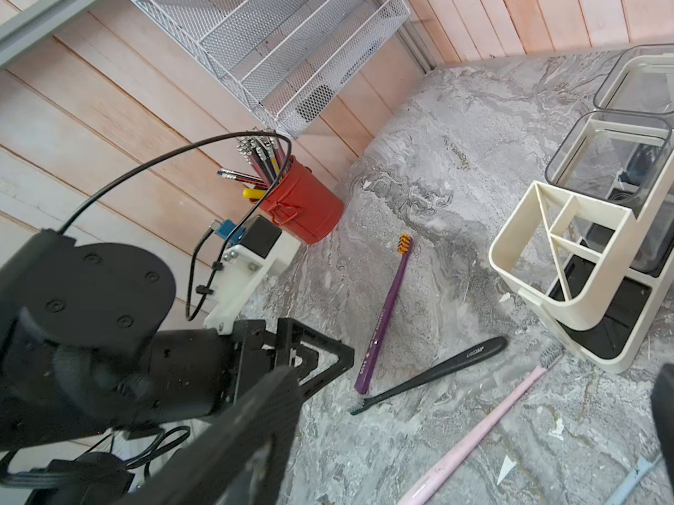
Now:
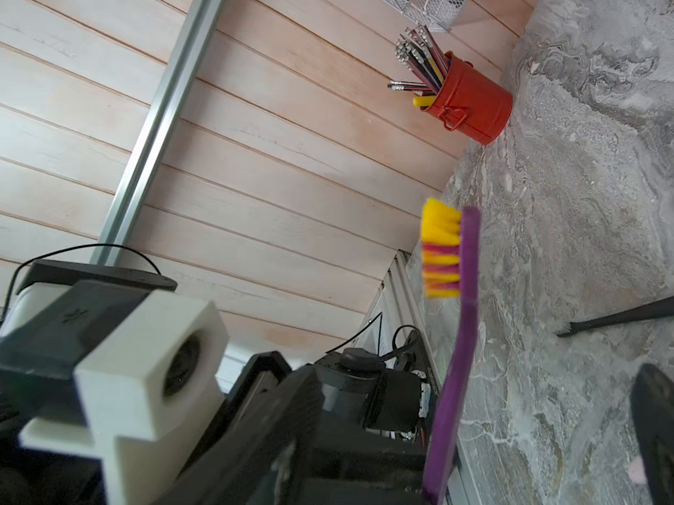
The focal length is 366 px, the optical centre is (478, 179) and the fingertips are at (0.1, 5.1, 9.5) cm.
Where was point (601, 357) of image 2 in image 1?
[385, 425]
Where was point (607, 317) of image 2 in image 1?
[393, 389]
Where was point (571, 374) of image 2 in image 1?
[358, 447]
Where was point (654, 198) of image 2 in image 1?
[438, 293]
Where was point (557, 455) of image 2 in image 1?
out of view
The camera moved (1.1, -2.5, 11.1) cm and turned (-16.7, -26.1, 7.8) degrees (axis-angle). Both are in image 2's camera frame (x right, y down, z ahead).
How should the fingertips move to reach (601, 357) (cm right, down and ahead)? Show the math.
Match in image 1: (385, 425)
Lens distortion: small, but non-square pixels can throw off triangulation
Estimated depth ≈ 29.9 cm
Right of the camera ≈ 10.1 cm
Down from the camera ≈ 13.6 cm
From the fingertips = (right, down, depth) − fingertips = (10.1, 13.6, 29.9) − (0.1, 5.1, 9.5) = (10.0, 8.5, 20.4) cm
Would the fingertips close on that exact spot? no
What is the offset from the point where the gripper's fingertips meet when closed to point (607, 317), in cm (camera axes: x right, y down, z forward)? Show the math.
Match in image 1: (393, 389)
Lens distortion: small, but non-square pixels can throw off triangulation
Estimated depth ≈ 30.1 cm
Right of the camera ≈ 10.6 cm
Down from the camera ≈ 10.6 cm
From the fingertips = (right, down, depth) − fingertips = (10.6, 10.6, 30.1) − (0.1, 5.1, 9.5) = (10.5, 5.5, 20.6) cm
Would the fingertips close on that exact spot? no
